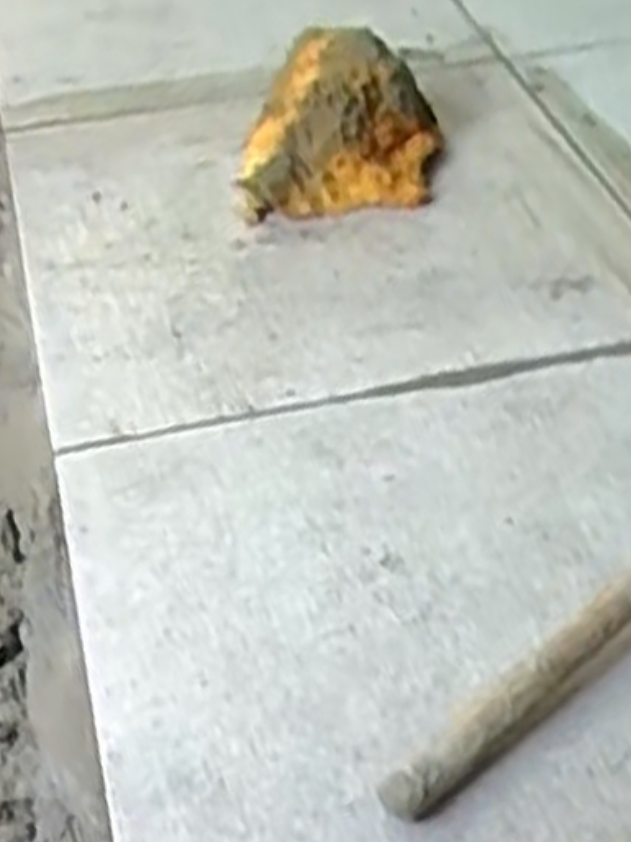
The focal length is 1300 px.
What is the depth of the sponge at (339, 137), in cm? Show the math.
Edges: (244, 142), (443, 142)
Real size ≈ 13.7 cm
Size in pixels = 443 − 244 = 199 px
Depth = focal length × real size ÷ size in pixels = 1300 × 13.7 ÷ 199 = 89.5 cm
